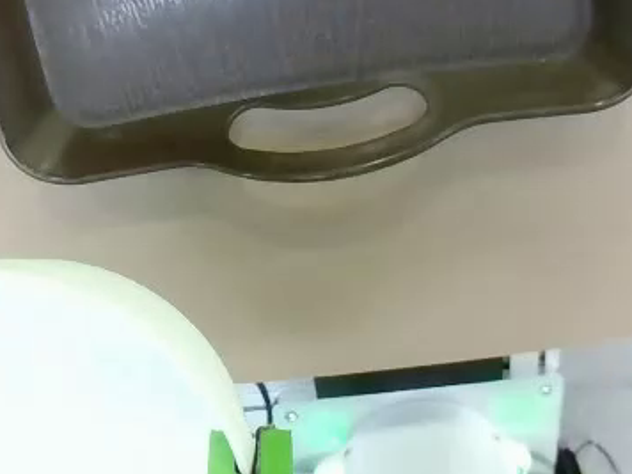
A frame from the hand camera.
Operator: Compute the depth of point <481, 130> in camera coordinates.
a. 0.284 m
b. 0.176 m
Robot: a.
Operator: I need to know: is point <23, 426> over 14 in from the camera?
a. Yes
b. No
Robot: b.
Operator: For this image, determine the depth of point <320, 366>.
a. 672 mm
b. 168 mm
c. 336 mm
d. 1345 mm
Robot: c.
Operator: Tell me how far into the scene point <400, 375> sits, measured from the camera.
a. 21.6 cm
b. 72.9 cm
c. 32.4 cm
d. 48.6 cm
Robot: d.
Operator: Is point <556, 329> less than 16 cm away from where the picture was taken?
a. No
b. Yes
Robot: a.
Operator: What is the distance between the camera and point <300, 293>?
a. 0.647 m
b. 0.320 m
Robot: b.
